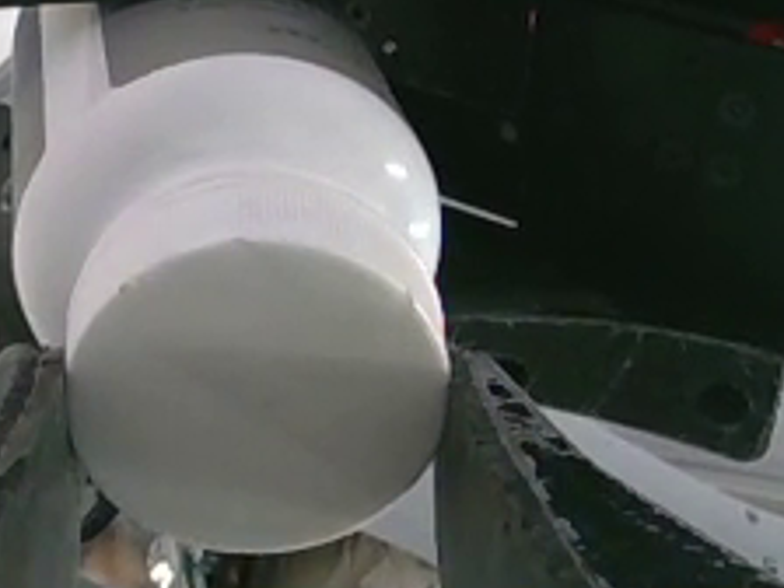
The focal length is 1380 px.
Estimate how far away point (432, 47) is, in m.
0.220
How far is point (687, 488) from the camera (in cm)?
43.3
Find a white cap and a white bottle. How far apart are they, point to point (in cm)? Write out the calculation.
White cap: pixel (253, 351), depth: about 13.3 cm
White bottle: pixel (225, 253), depth: about 12.9 cm
Offset across the image: about 1.0 cm
Depth offset = 13.3 - 12.9 = 0.4 cm
Distance = sqrt(offset across the image^2 + depth offset^2) = sqrt(1.0^2 + 0.4^2) = 1.1 cm
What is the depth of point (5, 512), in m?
0.098
